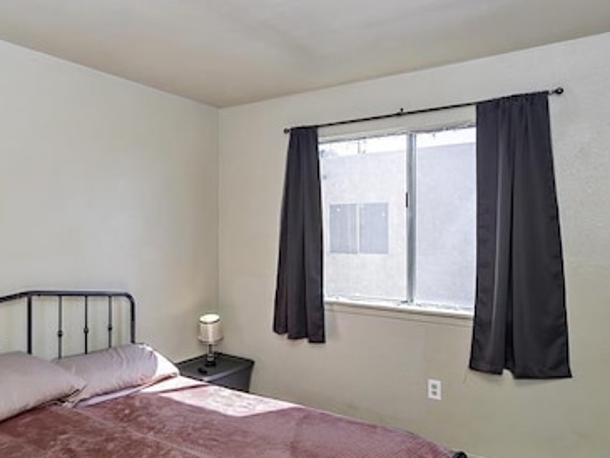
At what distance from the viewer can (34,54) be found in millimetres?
2783

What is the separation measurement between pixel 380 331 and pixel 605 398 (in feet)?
4.19

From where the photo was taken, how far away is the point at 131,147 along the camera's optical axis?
345 centimetres

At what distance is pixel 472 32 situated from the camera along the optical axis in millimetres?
2834

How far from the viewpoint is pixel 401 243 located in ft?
11.8

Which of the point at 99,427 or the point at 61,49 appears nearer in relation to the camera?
the point at 99,427

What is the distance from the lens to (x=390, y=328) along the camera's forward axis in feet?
11.7

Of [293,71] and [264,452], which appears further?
[293,71]

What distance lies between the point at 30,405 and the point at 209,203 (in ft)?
7.53

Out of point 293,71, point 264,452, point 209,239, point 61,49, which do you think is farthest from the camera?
point 209,239

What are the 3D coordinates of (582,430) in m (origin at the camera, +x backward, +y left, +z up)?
(-3.04, -1.51, -1.11)

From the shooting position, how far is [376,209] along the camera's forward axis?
3702 mm

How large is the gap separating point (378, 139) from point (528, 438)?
6.88 feet

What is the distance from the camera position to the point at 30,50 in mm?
2761

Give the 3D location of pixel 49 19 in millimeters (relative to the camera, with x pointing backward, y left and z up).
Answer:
(-2361, 1290, 1059)

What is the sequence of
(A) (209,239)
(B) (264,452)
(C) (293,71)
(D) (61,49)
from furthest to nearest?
(A) (209,239) > (C) (293,71) > (D) (61,49) > (B) (264,452)

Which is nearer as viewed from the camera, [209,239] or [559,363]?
[559,363]

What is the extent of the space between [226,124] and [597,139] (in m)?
2.65

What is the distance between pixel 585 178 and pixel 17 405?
3.19 m

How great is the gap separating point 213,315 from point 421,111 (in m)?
2.24

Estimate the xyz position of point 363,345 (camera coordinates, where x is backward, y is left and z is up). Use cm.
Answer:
(-366, -39, -82)

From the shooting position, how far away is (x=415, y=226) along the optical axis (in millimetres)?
3543

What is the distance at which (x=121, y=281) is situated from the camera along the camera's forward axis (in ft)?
11.1
